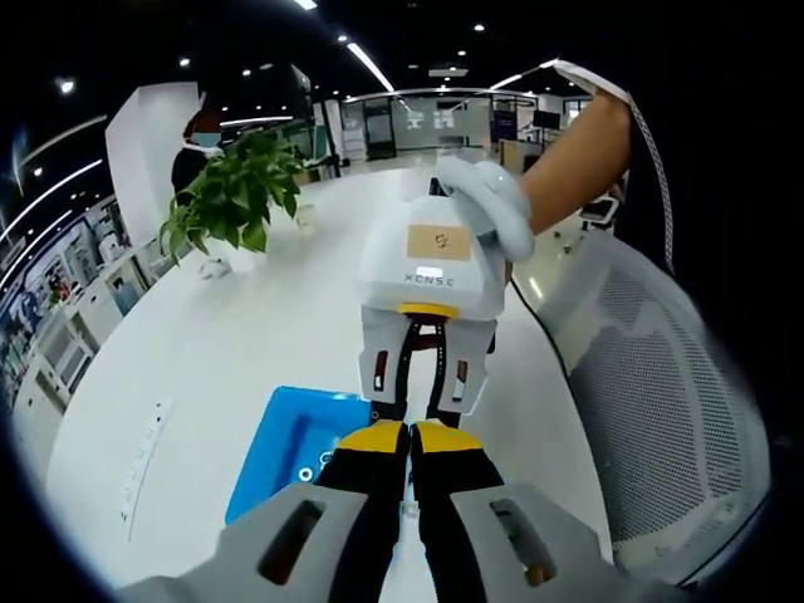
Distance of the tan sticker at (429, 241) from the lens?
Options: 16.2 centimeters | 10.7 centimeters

10.7 centimeters

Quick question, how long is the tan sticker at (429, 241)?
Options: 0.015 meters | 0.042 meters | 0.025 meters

0.025 meters

